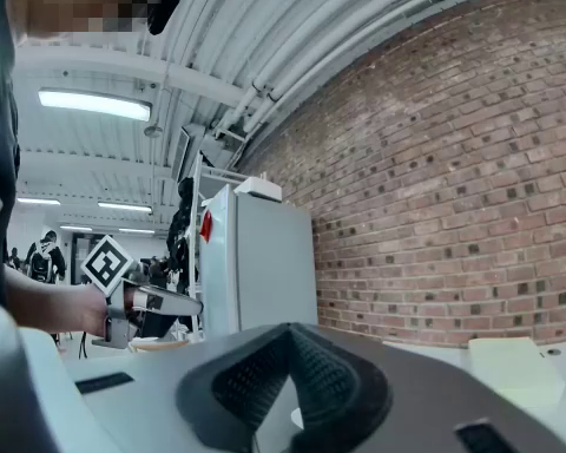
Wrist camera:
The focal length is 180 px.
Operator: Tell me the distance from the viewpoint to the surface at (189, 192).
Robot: Approx. 118.4 centimetres
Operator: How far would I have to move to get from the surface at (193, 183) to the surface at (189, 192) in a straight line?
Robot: Approx. 8.4 centimetres
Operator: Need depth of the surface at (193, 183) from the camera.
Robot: Approx. 121.7 centimetres
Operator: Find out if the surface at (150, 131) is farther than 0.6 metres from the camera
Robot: Yes
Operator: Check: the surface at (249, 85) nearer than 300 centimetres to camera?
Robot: Yes
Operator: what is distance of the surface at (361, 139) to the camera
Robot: Approx. 92.1 centimetres
